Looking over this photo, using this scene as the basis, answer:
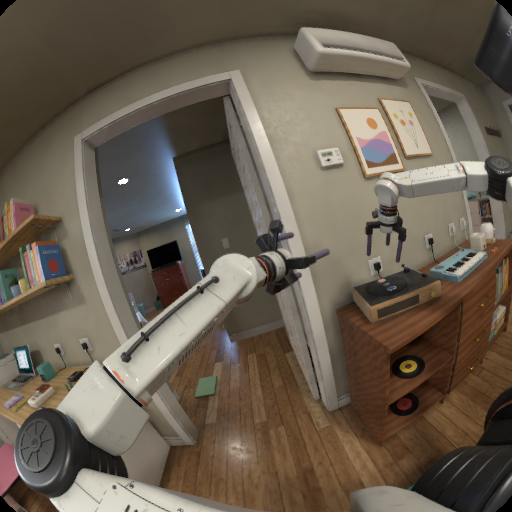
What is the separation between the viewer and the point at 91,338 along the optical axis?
895 mm

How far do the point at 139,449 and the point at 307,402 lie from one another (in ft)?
3.698

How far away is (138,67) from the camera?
796 millimetres

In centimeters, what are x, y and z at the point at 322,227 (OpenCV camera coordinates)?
(31.2, -13.4, 95.3)

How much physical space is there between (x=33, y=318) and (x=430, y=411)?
8.477 feet

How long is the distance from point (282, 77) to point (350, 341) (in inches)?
56.15

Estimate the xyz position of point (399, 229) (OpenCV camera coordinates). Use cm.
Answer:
(46.3, -8.5, 57.0)

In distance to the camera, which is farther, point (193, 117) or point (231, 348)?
point (231, 348)

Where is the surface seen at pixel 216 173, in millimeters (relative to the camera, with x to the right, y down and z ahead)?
(-470, -983, 2360)

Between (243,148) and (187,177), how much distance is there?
155.8 centimetres

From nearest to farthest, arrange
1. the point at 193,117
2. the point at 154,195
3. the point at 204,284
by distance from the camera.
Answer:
the point at 204,284 < the point at 193,117 < the point at 154,195

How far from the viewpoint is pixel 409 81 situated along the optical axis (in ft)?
3.078

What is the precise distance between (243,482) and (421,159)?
7.142 feet

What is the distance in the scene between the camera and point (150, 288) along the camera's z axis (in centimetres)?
592.2

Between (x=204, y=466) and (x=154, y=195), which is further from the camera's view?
(x=154, y=195)

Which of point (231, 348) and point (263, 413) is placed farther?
point (231, 348)

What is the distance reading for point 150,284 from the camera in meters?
5.947

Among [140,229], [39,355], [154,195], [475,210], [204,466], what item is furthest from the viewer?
[140,229]

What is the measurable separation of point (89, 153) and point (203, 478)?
78.83 inches

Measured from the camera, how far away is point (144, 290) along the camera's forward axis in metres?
5.759

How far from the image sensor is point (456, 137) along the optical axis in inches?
77.80

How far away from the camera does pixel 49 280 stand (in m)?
0.667

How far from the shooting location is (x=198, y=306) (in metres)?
0.284
